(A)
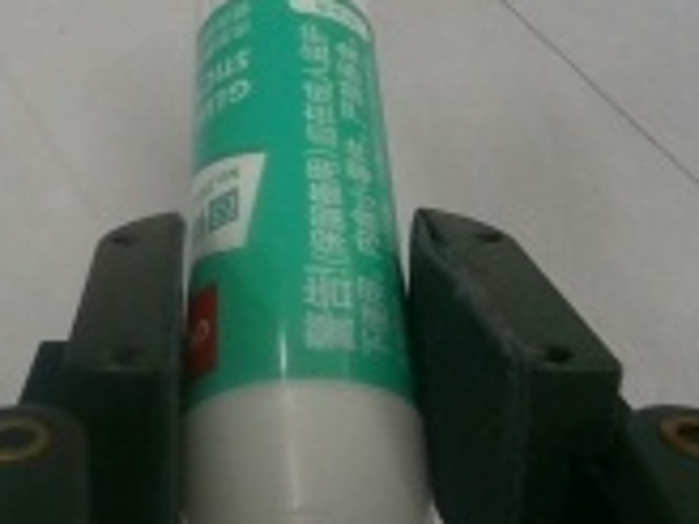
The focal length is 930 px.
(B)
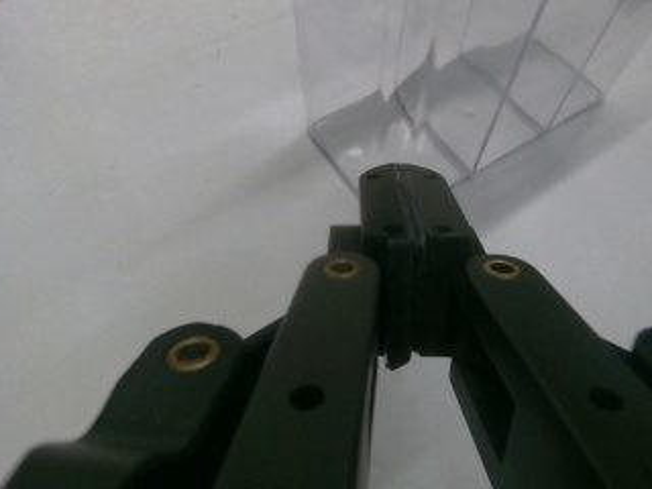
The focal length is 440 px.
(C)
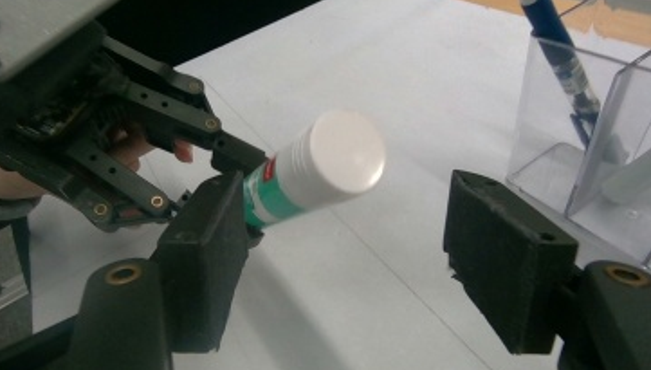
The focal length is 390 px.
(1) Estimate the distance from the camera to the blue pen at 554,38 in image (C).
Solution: About 7.2 in
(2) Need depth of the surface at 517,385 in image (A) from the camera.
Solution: About 2.9 in
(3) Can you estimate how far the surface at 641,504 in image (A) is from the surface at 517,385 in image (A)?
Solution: About 0.5 in
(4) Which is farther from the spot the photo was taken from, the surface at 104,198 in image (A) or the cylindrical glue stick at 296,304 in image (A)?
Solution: The surface at 104,198 in image (A)
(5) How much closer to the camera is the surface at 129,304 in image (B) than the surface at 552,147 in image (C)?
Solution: 2.4 in
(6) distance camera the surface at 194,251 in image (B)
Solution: About 6.2 in
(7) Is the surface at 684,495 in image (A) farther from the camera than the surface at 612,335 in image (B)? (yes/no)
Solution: No
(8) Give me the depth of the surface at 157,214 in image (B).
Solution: About 6.6 in
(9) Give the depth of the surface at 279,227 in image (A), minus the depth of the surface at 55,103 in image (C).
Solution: -2.8 in
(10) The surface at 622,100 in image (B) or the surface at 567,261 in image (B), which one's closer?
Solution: The surface at 567,261 in image (B)
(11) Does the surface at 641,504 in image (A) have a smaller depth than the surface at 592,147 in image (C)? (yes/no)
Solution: Yes
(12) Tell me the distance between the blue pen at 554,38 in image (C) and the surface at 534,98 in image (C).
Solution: About 1.3 in
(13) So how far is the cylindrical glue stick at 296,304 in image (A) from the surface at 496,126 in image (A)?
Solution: About 3.9 in
